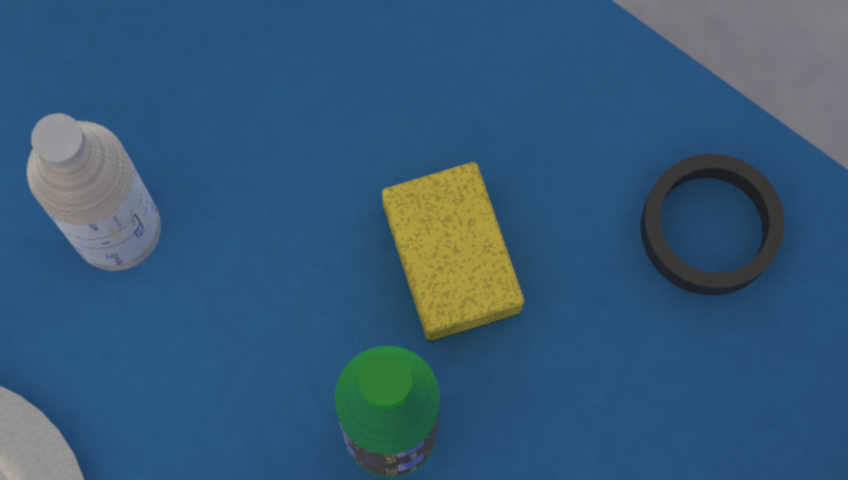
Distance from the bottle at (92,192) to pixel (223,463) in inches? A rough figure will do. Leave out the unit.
9
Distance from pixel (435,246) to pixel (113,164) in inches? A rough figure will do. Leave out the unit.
9
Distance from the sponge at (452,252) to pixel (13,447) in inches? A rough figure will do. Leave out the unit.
13
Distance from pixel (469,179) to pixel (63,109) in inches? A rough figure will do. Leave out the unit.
12
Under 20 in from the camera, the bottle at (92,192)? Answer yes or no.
No
